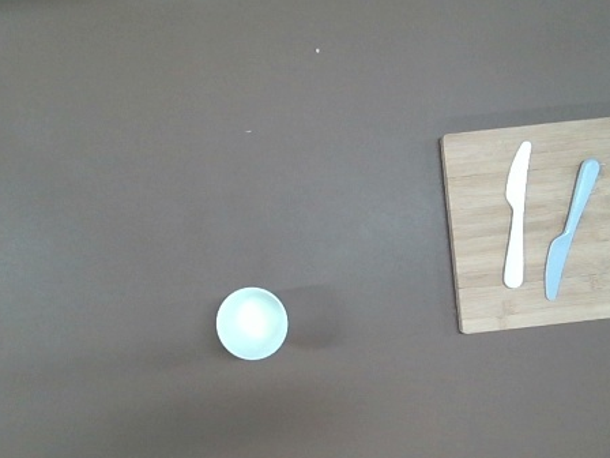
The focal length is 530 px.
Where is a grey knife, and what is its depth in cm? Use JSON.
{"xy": [558, 248], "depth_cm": 62.1}
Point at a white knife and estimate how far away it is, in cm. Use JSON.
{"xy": [516, 186], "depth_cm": 61.9}
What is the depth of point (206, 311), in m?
0.636
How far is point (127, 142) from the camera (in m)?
0.629
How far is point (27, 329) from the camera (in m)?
0.634
